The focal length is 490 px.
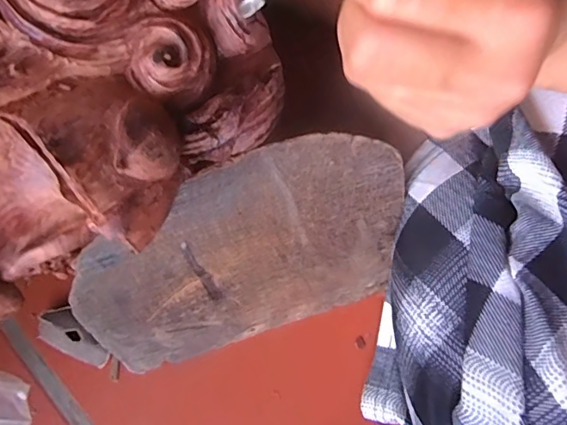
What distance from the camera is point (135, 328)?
29.4 cm

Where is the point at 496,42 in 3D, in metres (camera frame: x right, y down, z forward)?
(0.062, -0.050, 0.142)

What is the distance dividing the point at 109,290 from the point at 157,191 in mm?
103

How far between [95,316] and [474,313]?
20.2 centimetres

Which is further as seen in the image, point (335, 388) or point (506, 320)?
point (335, 388)

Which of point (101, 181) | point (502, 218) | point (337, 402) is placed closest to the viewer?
point (101, 181)

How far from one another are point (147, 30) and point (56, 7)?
0.03 m

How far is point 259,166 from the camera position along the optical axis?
247 millimetres

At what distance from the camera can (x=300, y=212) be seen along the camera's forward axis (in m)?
0.27

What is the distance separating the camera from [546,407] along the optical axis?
7.76 inches

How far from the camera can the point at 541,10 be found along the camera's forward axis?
5.44 inches

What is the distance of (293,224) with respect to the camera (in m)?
0.27

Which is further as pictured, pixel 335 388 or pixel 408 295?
pixel 335 388

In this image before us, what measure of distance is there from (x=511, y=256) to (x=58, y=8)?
21.5 centimetres

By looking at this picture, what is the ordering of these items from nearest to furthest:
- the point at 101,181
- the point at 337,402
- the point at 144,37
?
1. the point at 101,181
2. the point at 144,37
3. the point at 337,402

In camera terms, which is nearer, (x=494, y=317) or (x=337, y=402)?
(x=494, y=317)

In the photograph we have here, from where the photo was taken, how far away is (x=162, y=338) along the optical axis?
307mm

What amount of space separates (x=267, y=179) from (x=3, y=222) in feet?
0.40

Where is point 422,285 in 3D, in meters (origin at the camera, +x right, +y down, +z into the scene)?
(0.072, 0.038, 0.253)

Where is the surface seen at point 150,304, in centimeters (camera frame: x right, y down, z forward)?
(-7.7, 5.3, 28.3)

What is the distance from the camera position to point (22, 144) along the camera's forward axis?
174 millimetres

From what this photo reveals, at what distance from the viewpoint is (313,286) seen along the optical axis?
31.1cm

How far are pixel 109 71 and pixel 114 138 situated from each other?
3.2 cm
